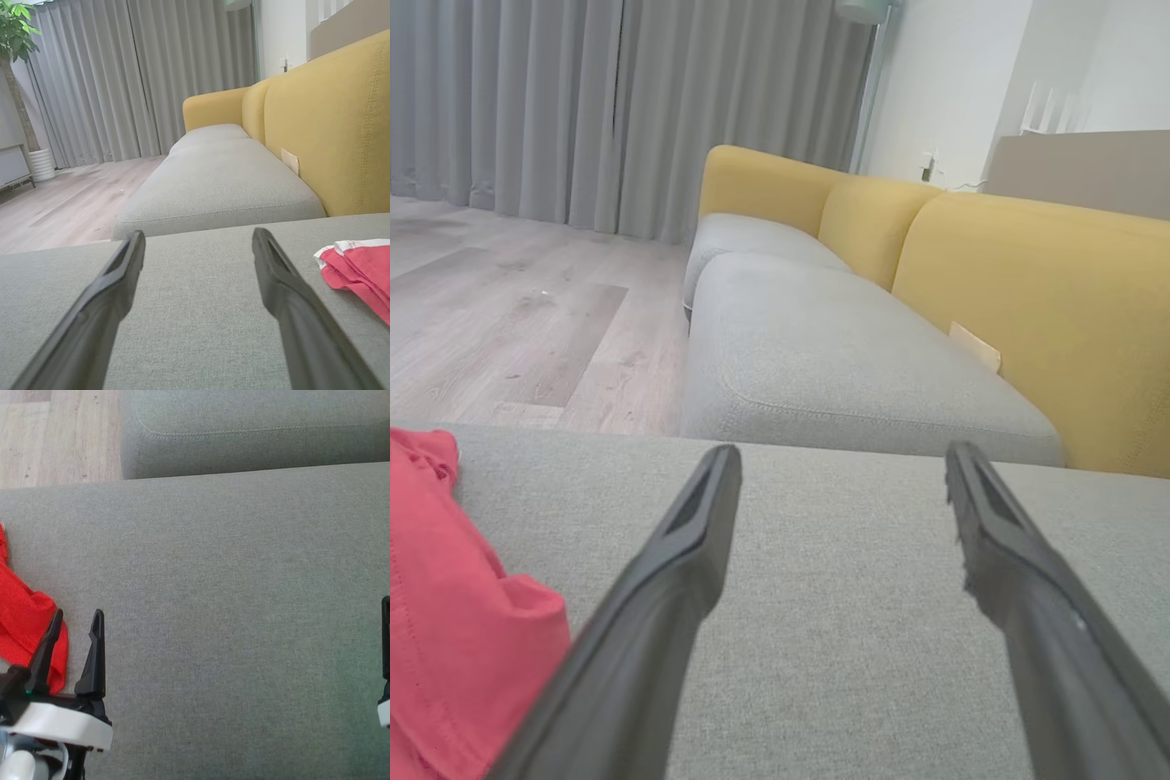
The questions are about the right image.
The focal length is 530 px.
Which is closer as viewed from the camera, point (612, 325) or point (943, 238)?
point (943, 238)

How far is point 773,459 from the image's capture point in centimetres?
46.6

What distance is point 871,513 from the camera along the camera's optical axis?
15.32 inches

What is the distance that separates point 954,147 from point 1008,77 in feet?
1.236

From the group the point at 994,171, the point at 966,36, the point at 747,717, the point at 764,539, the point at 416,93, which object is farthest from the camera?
the point at 416,93

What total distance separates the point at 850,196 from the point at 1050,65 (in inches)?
35.31

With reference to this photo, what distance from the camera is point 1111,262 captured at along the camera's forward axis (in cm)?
80.9

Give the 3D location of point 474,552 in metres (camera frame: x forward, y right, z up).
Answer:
(0.226, -0.124, -0.067)

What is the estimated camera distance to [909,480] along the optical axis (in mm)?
459

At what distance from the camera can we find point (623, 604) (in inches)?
2.80

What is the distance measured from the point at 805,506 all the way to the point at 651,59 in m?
3.642

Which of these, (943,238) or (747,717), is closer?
(747,717)

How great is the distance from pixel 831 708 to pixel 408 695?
0.169 meters

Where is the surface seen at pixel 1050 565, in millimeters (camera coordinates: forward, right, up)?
(69, 38, -25)

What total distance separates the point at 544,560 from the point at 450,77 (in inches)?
151.57

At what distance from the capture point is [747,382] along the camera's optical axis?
28.30 inches

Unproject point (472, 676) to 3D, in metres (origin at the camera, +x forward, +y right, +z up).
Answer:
(0.204, -0.116, -0.109)

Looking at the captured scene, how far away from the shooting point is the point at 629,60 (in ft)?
10.771

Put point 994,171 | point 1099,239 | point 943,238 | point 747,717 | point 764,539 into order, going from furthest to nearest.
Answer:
1. point 994,171
2. point 943,238
3. point 1099,239
4. point 764,539
5. point 747,717

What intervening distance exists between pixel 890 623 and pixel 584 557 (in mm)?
176

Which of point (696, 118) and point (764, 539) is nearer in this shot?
point (764, 539)

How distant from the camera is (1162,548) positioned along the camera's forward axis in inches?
16.16

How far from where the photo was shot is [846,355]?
82.1cm
